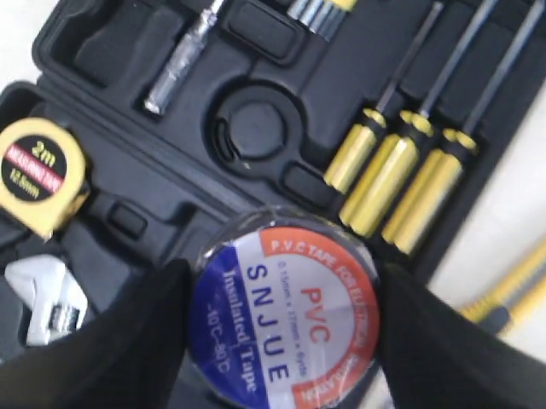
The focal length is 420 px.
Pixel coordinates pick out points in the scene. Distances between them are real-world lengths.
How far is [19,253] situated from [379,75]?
0.799ft

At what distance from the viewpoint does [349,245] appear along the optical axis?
113 mm

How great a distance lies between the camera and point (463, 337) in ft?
0.258

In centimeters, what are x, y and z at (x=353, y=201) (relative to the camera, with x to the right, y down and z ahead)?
(4.9, 0.8, 25.2)

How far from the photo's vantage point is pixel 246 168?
0.825 feet

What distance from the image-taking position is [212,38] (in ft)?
0.851

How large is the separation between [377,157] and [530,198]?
0.102m

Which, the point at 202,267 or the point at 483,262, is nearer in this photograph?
the point at 202,267

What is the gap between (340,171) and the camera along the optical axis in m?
0.252

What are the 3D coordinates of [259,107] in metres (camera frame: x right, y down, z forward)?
(-0.007, -0.049, 0.256)

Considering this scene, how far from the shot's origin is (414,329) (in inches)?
3.65

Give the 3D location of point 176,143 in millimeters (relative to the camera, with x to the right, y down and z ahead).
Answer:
(-57, -27, 252)

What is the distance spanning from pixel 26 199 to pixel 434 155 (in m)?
0.242

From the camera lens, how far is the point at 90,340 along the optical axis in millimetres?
73

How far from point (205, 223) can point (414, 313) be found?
0.184 metres

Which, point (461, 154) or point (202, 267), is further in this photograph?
point (461, 154)

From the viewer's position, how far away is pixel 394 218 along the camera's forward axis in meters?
0.251

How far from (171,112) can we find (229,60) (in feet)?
0.156

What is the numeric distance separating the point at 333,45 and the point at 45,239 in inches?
8.20

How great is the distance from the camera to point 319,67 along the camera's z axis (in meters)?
0.256

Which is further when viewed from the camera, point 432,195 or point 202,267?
point 432,195
